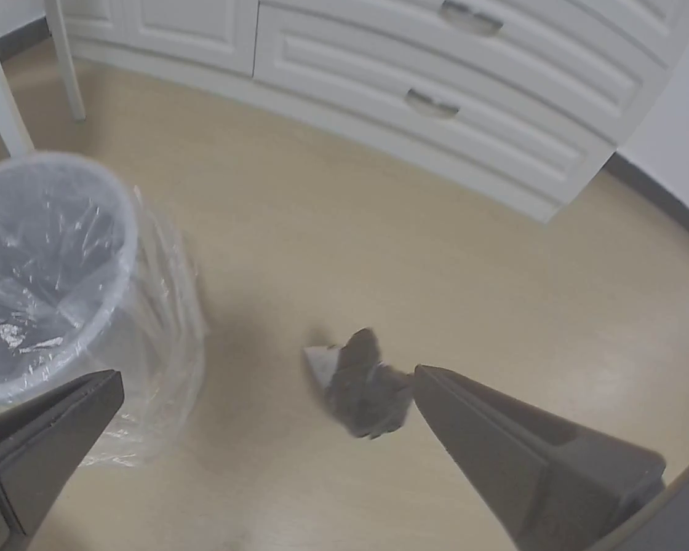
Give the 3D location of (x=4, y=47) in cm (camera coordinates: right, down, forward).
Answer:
(-111.3, -73.8, 49.1)

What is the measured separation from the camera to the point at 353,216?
595mm

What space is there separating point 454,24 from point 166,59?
27.53 inches

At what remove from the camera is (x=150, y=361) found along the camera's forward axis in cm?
20.8

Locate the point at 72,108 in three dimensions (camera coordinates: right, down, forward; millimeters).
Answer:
(-605, -367, 485)

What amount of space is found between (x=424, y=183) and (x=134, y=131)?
0.66 m

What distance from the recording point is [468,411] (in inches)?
3.17

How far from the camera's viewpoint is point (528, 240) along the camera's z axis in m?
0.71

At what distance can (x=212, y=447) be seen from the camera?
13.58 inches

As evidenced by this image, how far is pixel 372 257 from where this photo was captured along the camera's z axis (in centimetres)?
55.8

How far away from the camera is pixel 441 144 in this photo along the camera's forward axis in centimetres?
65.8

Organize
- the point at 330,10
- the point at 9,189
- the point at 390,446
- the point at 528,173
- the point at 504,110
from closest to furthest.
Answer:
1. the point at 9,189
2. the point at 390,446
3. the point at 330,10
4. the point at 504,110
5. the point at 528,173

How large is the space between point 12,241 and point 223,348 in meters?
0.29

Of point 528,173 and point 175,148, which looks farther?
point 528,173

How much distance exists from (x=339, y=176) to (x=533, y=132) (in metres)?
0.41

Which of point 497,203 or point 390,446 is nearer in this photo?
point 390,446

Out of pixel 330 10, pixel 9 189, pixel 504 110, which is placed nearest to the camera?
pixel 9 189

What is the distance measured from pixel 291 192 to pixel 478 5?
0.47 meters

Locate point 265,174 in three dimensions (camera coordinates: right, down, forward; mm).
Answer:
(-151, -197, 590)

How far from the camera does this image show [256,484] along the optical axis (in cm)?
34.1

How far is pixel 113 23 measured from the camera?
1.733 ft

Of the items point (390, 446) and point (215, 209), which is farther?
point (215, 209)

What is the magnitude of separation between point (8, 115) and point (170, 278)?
28.5 centimetres
